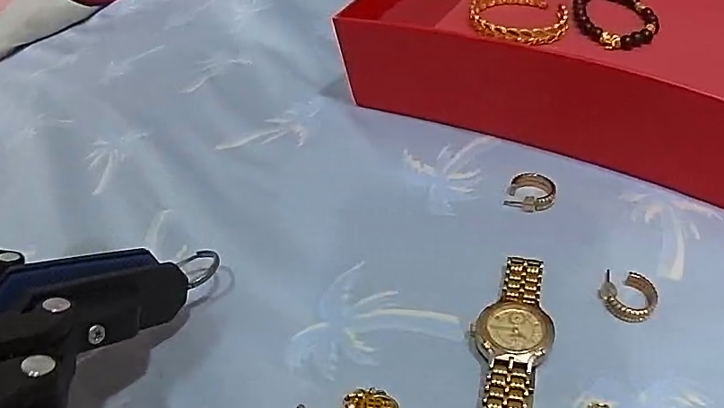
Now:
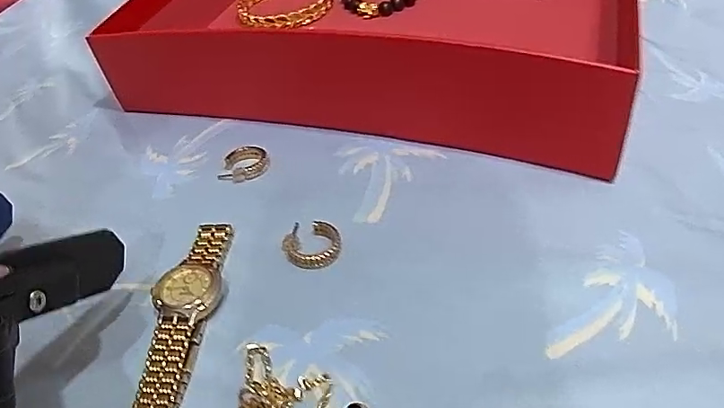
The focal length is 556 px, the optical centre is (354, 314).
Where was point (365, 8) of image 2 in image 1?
[608, 38]
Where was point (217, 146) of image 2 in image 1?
[490, 166]
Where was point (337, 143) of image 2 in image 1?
[610, 183]
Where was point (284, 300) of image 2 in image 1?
[613, 353]
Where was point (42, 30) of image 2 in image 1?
[217, 2]
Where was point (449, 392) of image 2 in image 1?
out of view
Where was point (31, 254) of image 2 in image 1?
moved
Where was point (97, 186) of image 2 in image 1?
[352, 187]
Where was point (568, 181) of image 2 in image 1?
out of view
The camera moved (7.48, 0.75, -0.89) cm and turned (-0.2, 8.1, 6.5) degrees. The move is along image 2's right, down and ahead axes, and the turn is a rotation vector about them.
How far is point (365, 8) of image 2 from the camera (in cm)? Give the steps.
In image 1: (608, 38)
Lens distortion: too large to triangulate
Depth by eye ~ 26.9 cm
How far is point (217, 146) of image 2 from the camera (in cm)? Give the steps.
In image 1: (490, 166)
Lens distortion: too large to triangulate
Depth by eye ~ 22.3 cm
